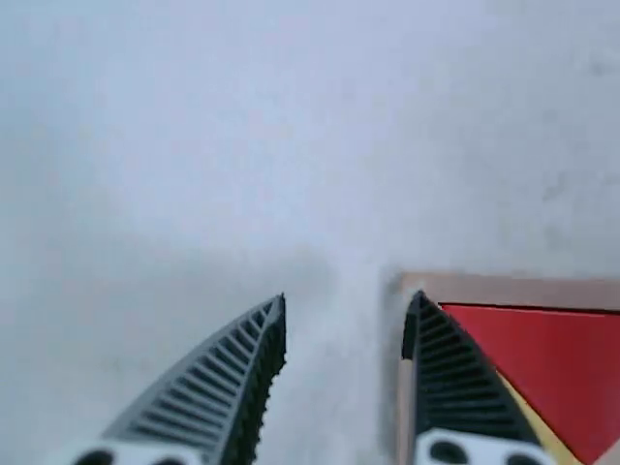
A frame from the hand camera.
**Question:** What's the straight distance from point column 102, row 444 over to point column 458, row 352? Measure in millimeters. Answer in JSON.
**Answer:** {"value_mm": 76}

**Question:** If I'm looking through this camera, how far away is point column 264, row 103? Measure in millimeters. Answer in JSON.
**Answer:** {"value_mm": 162}

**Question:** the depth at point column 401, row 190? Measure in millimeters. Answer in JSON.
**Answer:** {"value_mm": 157}

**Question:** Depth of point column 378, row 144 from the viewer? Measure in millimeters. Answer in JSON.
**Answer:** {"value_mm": 159}

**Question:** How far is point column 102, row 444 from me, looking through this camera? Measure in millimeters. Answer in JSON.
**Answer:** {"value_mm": 74}

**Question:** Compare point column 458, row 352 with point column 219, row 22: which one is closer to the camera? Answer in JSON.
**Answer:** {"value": "point column 458, row 352"}

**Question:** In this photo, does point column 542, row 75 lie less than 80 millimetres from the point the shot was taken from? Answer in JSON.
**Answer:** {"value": false}

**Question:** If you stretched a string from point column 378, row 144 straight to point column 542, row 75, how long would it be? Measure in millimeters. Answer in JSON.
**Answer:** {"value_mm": 65}

